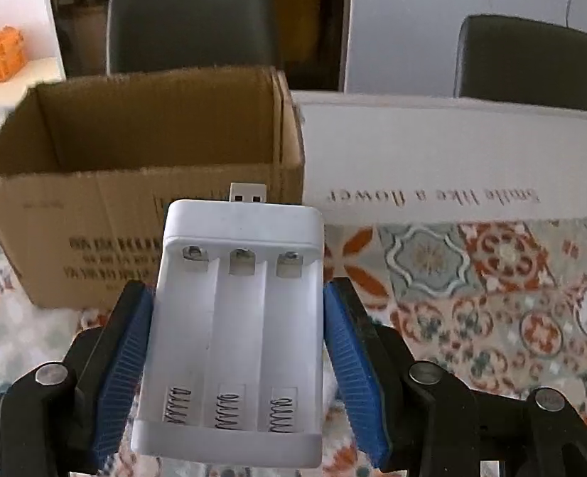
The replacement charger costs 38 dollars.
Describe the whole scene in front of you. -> My two dark fingers with blue pads are holding a white battery charger with three empty slots. Behind it is an open cardboard box on a surface with a colorful floral and patterned covering. Dark chair backs are visible in the background.
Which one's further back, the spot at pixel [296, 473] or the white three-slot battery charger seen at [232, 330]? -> spot at pixel [296, 473]
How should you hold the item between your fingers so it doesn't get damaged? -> Grip its sides gently, avoiding the metal contacts.
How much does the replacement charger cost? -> 38 dollars
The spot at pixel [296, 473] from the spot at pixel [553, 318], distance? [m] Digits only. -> 0.272
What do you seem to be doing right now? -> I seem to be holding a white battery charger in my gripper, close to an open cardboard box.
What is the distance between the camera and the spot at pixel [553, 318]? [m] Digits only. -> 0.363
